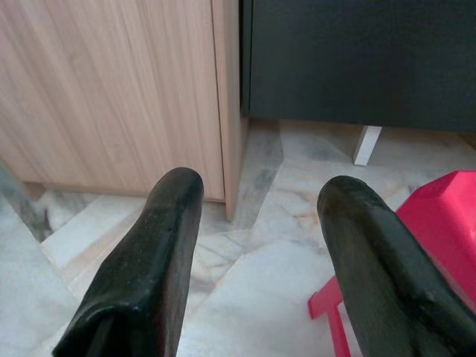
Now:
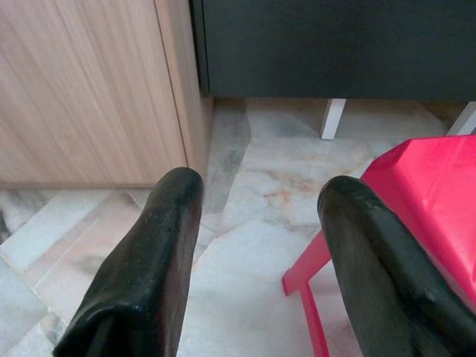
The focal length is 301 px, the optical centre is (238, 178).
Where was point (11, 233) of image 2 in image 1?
[53, 231]
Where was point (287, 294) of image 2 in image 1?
[313, 318]
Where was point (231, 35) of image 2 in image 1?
[276, 60]
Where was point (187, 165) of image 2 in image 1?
[222, 180]
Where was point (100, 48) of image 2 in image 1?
[157, 67]
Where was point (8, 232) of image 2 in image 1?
[50, 230]
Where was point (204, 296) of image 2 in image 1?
[229, 311]
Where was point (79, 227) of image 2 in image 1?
[115, 231]
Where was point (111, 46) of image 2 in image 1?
[168, 66]
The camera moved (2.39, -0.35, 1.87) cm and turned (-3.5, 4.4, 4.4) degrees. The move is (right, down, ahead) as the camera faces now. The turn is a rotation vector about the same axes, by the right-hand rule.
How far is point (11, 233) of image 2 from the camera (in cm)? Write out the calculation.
Same point in image 1: (53, 231)
Lens distortion: small
Without the rotation = (53, 231) rotated by (3.5, -4.4, -4.4) degrees = (26, 230)
Shift in x = 26 - 11 = 15 px
Pixels from centre = 26 - 238 = -212 px
Depth = (focal length * move right - pixels from centre * move ahead) / shift = (301 * 2.39 - (-212) * 1.87) / 15 = (719.39 - (-396.44)) / 15 = 1115.83 / 15 = 74.4 cm
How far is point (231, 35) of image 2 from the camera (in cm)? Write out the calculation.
Same point in image 1: (276, 60)
Lens distortion: small
Without the rotation = (276, 60) rotated by (3.5, -4.4, -4.4) degrees = (243, 37)
Shift in x = 243 - 231 = 12 px
Pixels from centre = 243 - 238 = 5 px
Depth = (focal length * move right - pixels from centre * move ahead) / shift = (301 * 2.39 - 5 * 1.87) / 12 = (719.39 - 9.35) / 12 = 710.04 / 12 = 59.2 cm
